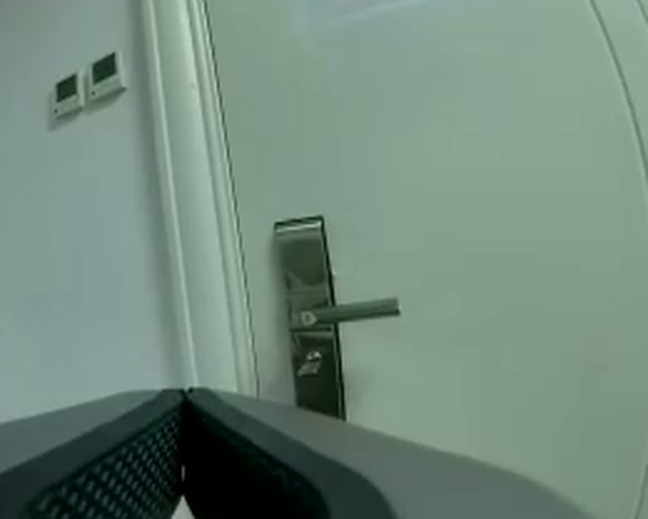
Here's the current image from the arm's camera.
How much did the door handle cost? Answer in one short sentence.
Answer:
I can't tell the handle's price from a photo.
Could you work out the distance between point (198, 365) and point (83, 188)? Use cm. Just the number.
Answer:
40.2
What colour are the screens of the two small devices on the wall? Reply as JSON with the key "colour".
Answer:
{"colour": "black"}
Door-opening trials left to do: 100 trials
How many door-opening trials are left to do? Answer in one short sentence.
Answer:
There are 100 trials left to do.
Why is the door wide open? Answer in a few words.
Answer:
It isn't open; it looks closed.
